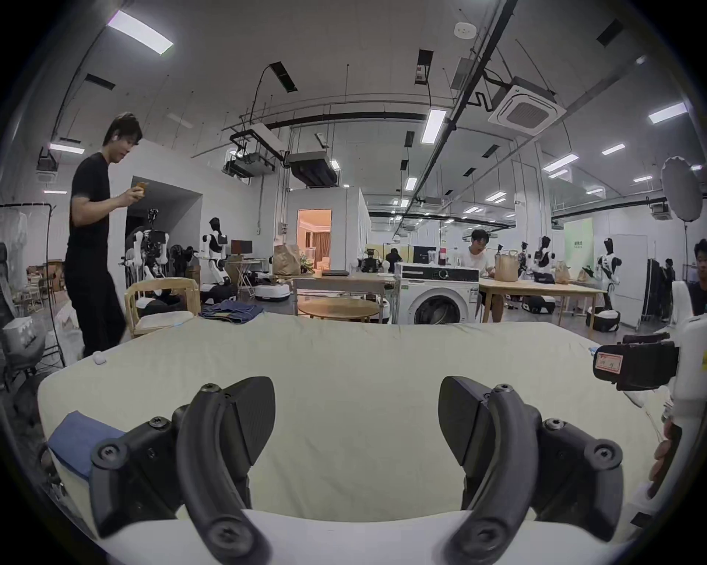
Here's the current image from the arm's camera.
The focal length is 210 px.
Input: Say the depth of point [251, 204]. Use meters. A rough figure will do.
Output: It's 5.50 m away.
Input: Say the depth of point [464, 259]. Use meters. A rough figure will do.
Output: It's 2.19 m away.
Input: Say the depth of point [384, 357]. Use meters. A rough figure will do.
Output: It's 0.63 m away.
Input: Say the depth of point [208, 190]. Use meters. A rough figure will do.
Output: It's 3.90 m away.
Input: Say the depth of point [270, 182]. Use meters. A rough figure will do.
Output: It's 5.58 m away.
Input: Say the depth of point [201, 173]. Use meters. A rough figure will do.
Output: It's 3.60 m away.
